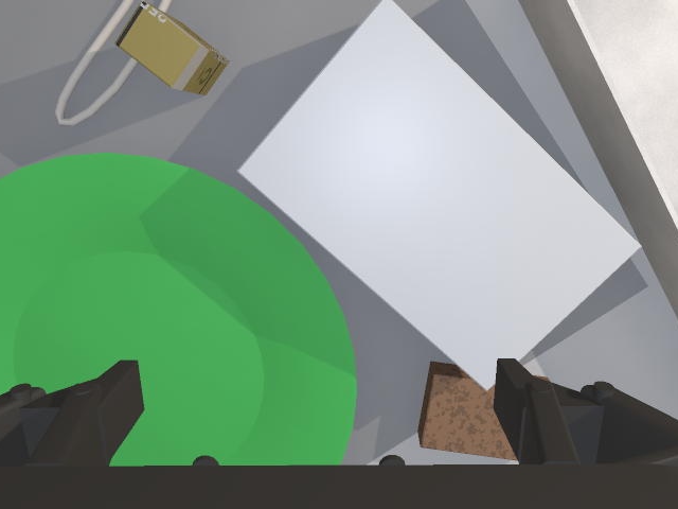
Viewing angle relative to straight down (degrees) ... 13°
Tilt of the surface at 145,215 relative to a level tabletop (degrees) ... 13°
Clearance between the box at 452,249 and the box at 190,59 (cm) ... 4 cm
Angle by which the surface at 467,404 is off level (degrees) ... 0°
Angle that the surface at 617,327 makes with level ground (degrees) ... 0°
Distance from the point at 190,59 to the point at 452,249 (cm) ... 14 cm
